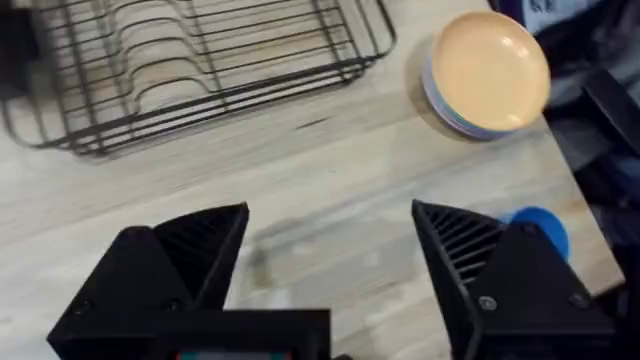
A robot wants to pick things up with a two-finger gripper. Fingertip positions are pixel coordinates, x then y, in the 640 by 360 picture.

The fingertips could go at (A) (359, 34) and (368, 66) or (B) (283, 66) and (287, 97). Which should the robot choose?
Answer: B

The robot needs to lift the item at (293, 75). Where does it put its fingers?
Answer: [[292, 67], [302, 96]]

